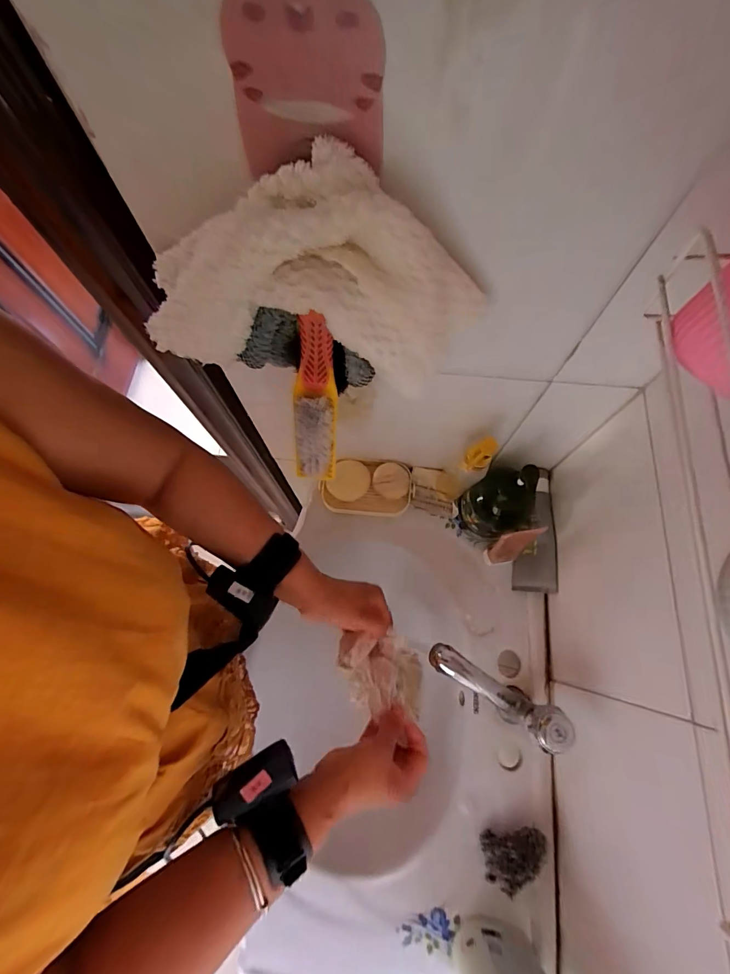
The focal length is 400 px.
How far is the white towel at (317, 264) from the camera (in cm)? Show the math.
Edges: (159, 350), (360, 157)
Real size ~ 17.3 cm
Size in the image = sqrt((360 - 159)**2 + (350 - 157)**2) = 279 px
Depth = focal length * real size / size in the image = 400 * 17.3 / 279 = 24.8 cm
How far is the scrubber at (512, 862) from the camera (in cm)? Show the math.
Edges: (512, 829), (512, 898)
Real size ~ 7.8 cm
Size in the image = 898 - 829 = 69 px
Depth = focal length * real size / size in the image = 400 * 7.8 / 69 = 45.2 cm
